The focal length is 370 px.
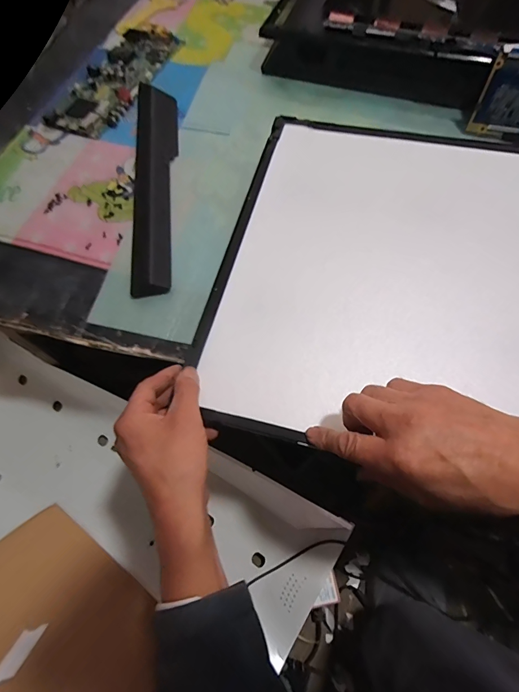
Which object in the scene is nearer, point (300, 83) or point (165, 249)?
point (165, 249)

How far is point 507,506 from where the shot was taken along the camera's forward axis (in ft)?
0.763

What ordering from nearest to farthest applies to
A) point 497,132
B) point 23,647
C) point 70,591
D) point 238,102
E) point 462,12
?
1. point 23,647
2. point 70,591
3. point 497,132
4. point 238,102
5. point 462,12

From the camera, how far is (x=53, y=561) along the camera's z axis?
1.142 feet

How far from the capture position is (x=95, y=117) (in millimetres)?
558

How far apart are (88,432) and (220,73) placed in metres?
0.658

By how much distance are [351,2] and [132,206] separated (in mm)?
1408

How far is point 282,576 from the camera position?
1.765 feet

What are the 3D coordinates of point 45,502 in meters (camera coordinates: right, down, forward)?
(-0.348, 0.254, 0.597)

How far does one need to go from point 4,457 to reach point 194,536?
56.1cm

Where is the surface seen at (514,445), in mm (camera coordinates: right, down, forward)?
(165, 64, 239)

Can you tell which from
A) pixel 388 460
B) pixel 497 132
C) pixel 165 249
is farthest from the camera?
pixel 497 132

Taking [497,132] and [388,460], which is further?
[497,132]

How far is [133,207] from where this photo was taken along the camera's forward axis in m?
0.491

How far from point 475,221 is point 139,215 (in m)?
0.456

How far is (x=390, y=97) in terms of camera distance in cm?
58.9

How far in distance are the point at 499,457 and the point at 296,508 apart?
0.358m

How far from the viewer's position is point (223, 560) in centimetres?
55.8

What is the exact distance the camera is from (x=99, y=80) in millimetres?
598

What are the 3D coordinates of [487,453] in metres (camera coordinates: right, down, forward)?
(0.146, 0.069, 0.236)

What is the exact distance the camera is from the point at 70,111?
578 mm

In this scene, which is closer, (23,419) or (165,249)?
(165,249)

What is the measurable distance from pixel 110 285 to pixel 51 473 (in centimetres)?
38.3
